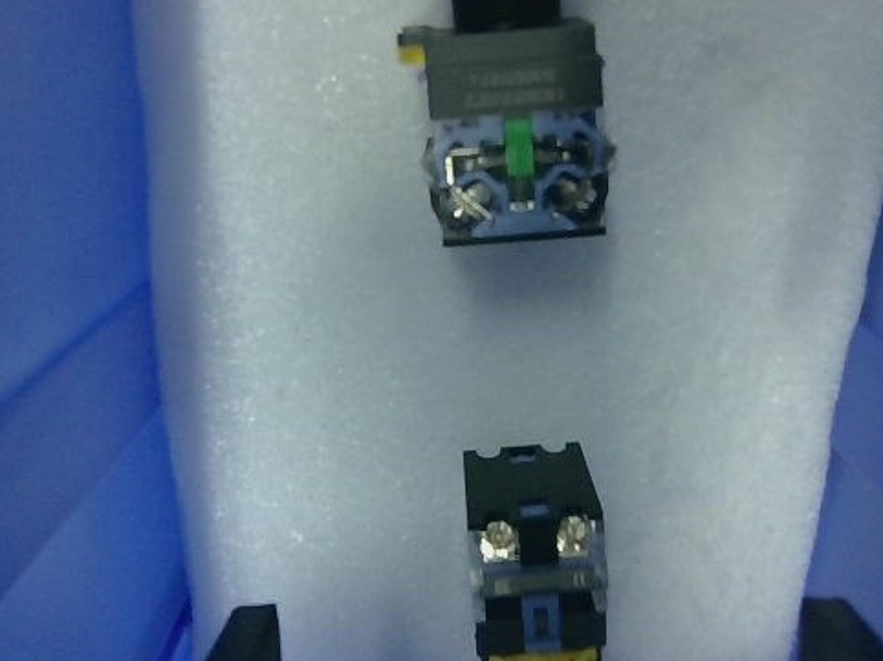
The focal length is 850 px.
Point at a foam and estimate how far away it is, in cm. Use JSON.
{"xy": [341, 352], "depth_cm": 20.1}
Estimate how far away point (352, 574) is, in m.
0.220
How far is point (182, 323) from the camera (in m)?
0.198
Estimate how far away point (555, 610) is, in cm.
17.3
